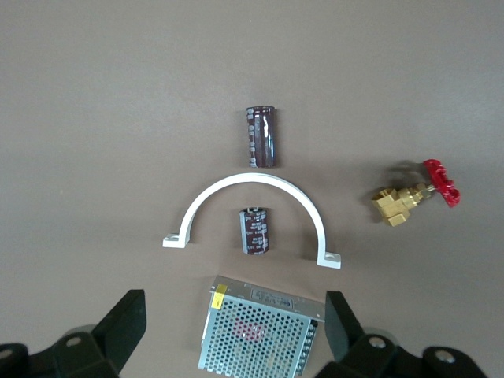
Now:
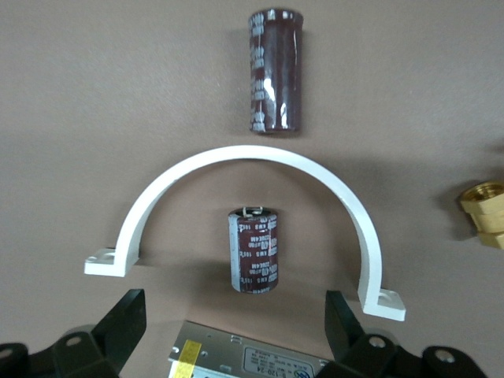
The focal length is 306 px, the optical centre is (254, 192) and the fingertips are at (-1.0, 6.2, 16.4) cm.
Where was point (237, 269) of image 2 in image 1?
[245, 241]
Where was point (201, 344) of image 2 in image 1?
[227, 286]
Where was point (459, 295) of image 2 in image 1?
[374, 253]
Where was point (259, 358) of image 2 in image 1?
[260, 294]
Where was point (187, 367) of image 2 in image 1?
[220, 295]
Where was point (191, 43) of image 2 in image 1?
[215, 119]
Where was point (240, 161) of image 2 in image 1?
[245, 183]
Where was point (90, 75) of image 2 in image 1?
[157, 139]
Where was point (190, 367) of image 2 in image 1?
[221, 295]
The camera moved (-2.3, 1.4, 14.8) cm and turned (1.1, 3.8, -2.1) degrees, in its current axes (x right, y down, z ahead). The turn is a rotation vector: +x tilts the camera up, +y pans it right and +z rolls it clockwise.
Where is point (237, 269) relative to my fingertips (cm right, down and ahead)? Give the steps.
In image 1: (245, 241)
Lens distortion: small
Without the rotation = (245, 241) rotated by (-1.1, -3.8, 2.1) degrees = (223, 247)
Disparity in y = 247 − 269 = -22 px
Pixels from centre = 247 − 192 = 55 px
Depth = (focal length × move down − pixels from centre × move ahead) ÷ disparity = (306 × 1.4 − 55 × 14.8) ÷ (-22) = (428.4 − 814) ÷ (-22) = -385.6 ÷ (-22) = 17.5 cm
Right of the camera = (x − centre x) × depth ÷ focal length = (237 − 254) × 17.5 ÷ 306 = -1.0 cm
Down from the camera = (y − centre y) × depth ÷ focal length = (269 − 192) × 17.5 ÷ 306 = 4.4 cm
Offset = (right, down, depth) − fingertips = (-1.0, 4.4, 17.5) − (-1.0, 6.2, 16.4) = (0.0, -1.8, 1.1) cm
If I closed now, would that point be between the fingertips? maybe
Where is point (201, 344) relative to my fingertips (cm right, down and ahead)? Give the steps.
In image 1: (227, 286)
Lens distortion: small
Without the rotation = (227, 286) rotated by (-1.1, -3.8, 2.1) degrees = (203, 292)
Disparity in y = 292 − 344 = -52 px
Pixels from centre = 292 − 192 = 100 px
Depth = (focal length × move down − pixels from centre × move ahead) ÷ disparity = (306 × 1.4 − 100 × 14.8) ÷ (-52) = (428.4 − 1480) ÷ (-52) = -1051.6 ÷ (-52) = 20.2 cm
Right of the camera = (x − centre x) × depth ÷ focal length = (201 − 254) × 20.2 ÷ 306 = -3.5 cm
Down from the camera = (y − centre y) × depth ÷ focal length = (344 − 192) × 20.2 ÷ 306 = 10.0 cm
Offset = (right, down, depth) − fingertips = (-3.5, 10.0, 20.2) − (-1.0, 6.2, 16.4) = (-2.5, 3.8, 3.8) cm
If I closed now, would that point be between the fingertips? no
